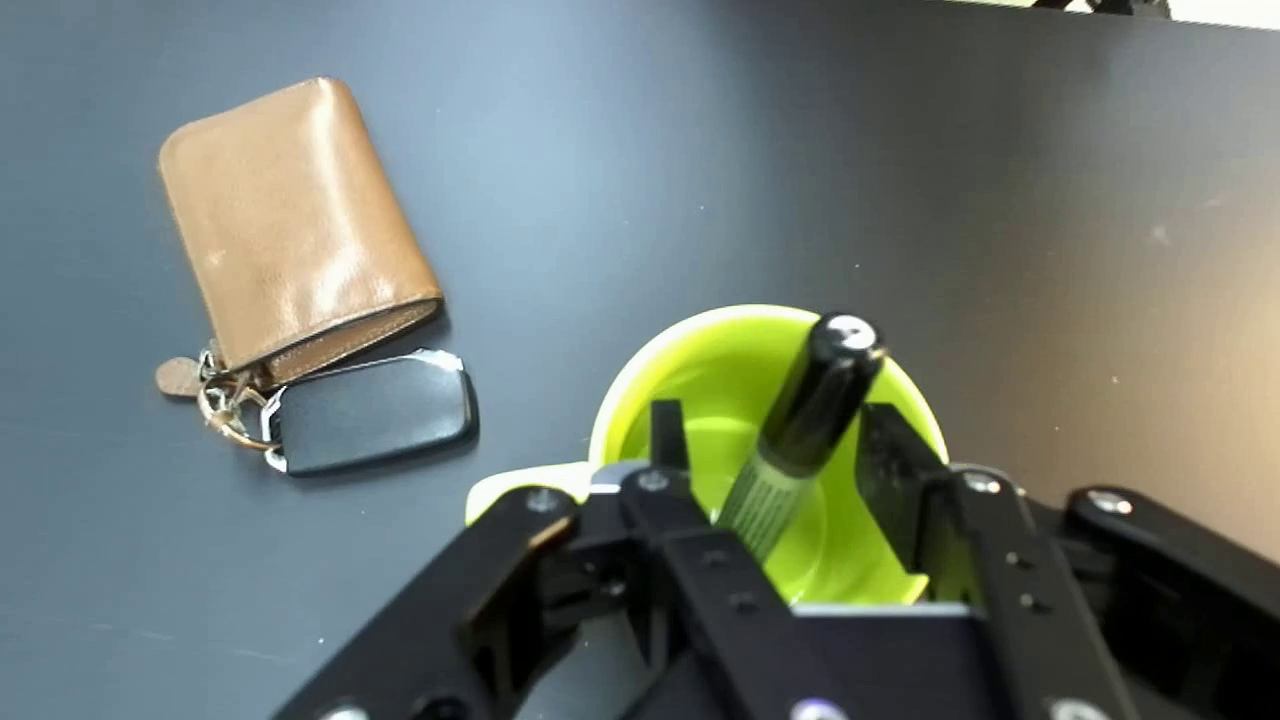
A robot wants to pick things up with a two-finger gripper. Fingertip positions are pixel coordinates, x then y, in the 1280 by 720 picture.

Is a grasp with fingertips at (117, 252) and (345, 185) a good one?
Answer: No

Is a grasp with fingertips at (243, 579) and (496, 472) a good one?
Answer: No

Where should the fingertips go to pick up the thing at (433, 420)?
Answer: [[204, 316], [438, 246]]

